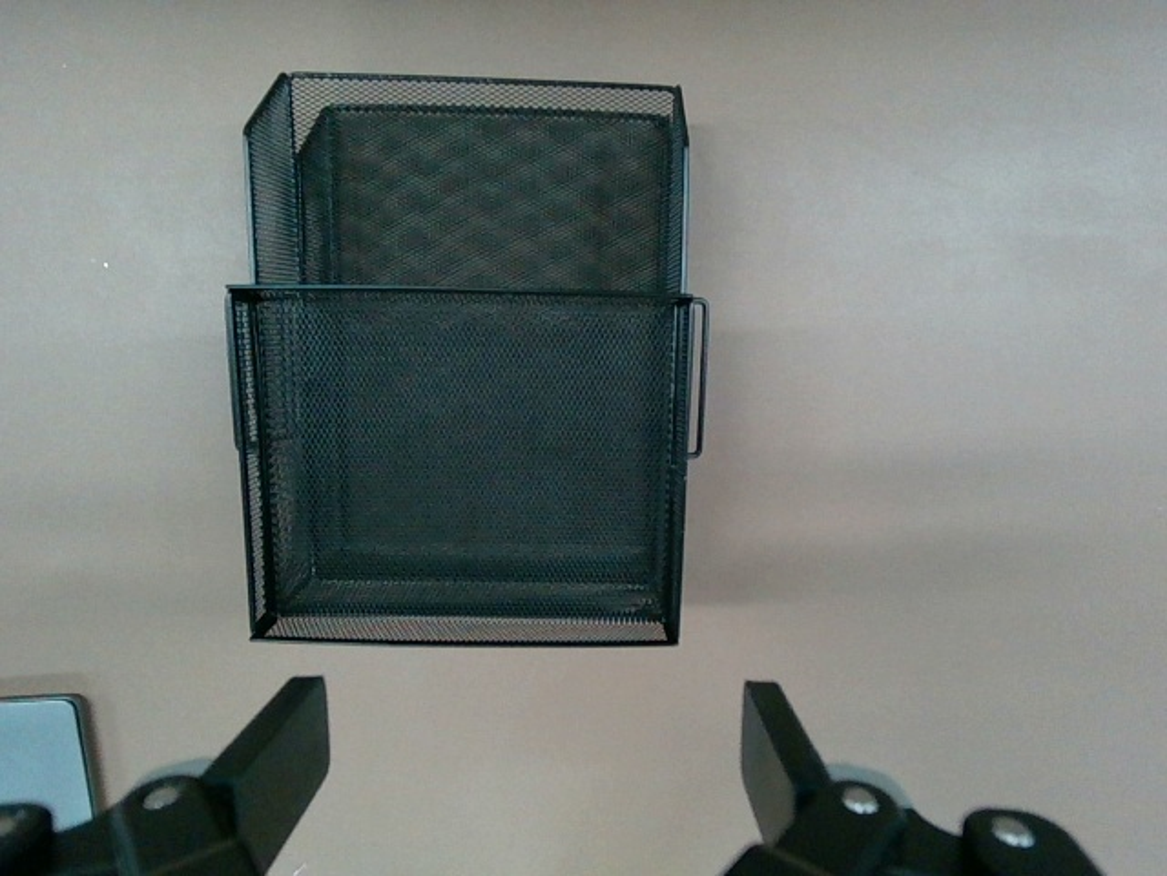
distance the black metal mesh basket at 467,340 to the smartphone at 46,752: 0.478 m.
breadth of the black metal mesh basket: 0.259 m.
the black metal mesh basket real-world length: 0.364 m.
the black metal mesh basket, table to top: 0.140 m.
